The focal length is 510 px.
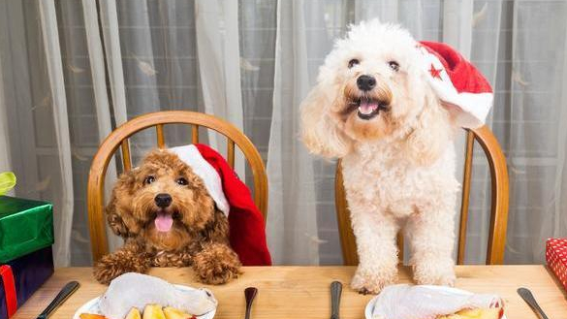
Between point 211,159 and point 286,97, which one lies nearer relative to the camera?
point 211,159

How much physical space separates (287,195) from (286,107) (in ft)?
1.00

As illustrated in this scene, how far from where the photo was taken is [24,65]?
1707mm

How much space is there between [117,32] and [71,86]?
0.91 ft

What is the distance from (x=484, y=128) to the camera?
1.19 m

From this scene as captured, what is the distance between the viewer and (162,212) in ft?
3.23

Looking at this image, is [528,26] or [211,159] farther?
[528,26]

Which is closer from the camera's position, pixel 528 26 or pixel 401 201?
pixel 401 201

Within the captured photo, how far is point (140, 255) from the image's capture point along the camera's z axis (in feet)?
3.36

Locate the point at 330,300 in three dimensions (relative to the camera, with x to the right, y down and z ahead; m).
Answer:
(0.08, 0.24, 0.87)

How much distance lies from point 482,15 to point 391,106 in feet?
3.22

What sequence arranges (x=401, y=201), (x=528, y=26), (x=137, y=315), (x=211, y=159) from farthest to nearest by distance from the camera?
1. (x=528, y=26)
2. (x=211, y=159)
3. (x=401, y=201)
4. (x=137, y=315)

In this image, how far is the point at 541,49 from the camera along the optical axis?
1.59 metres

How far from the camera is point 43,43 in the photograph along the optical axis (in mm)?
1680

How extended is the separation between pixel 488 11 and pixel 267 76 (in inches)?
29.1

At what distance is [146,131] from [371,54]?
1.09m

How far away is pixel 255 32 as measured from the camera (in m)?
1.66

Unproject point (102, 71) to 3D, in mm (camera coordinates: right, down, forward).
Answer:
(-584, -284, 1640)

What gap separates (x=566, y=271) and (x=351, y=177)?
1.31ft

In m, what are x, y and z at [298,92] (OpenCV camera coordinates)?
(0.05, -0.22, 1.65)

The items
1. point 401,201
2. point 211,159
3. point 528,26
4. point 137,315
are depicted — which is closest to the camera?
point 137,315

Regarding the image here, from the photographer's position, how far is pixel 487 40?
1606 mm

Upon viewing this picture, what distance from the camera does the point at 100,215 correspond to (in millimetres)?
1199
